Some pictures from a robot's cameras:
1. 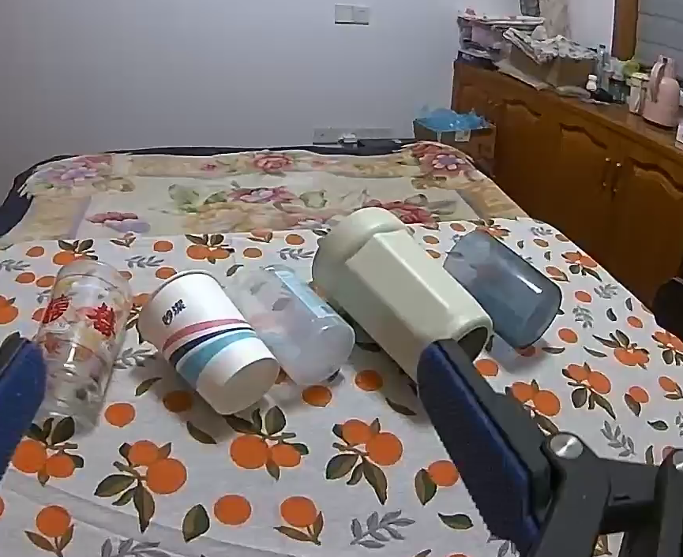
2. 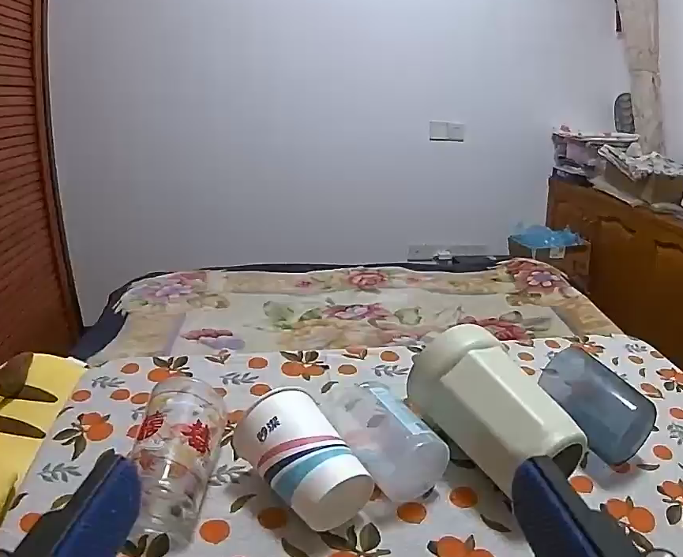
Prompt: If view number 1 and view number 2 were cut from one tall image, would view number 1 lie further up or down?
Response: Down.

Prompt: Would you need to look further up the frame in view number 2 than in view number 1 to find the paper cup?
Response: No.

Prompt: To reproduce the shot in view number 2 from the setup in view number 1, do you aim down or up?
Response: Up.

